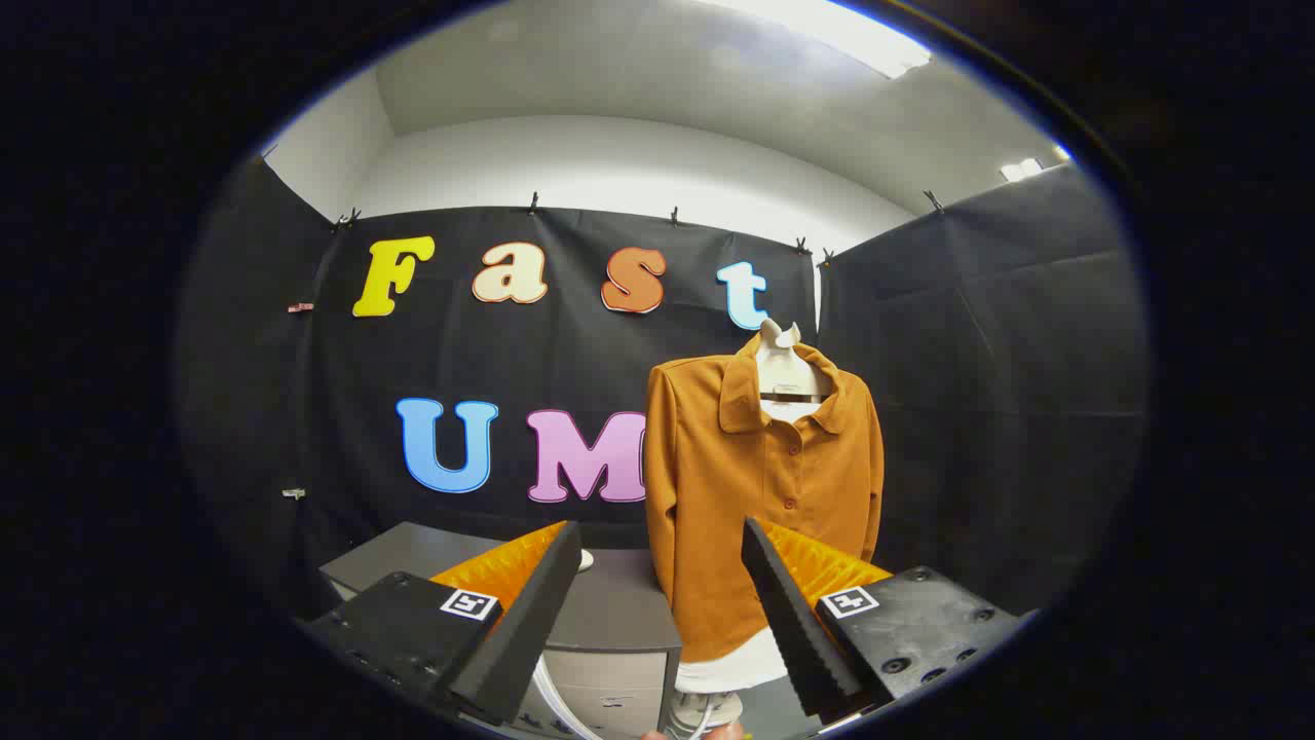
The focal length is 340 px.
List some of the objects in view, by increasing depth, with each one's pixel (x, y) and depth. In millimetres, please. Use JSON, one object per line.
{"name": "orange collared shirt", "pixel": [713, 459], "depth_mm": 461}
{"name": "white clothes hanger", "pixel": [791, 387], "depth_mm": 517}
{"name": "blue letter U", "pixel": [419, 416], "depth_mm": 792}
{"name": "pink letter M", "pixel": [617, 449], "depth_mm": 961}

